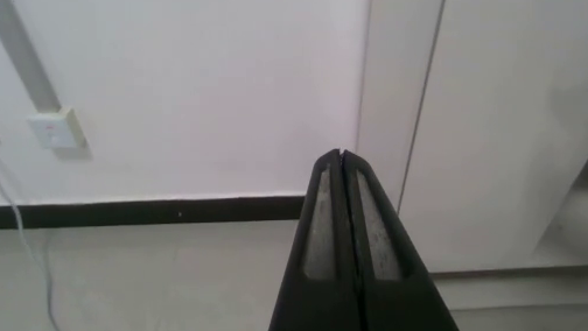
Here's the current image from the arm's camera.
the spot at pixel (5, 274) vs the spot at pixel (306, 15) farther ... The spot at pixel (5, 274).
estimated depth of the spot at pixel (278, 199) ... 82.5 cm.
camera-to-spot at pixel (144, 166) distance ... 76.4 cm.
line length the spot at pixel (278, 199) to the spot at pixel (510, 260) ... 46.1 cm.
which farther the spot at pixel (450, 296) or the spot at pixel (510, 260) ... The spot at pixel (450, 296).
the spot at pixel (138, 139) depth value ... 72.9 cm.
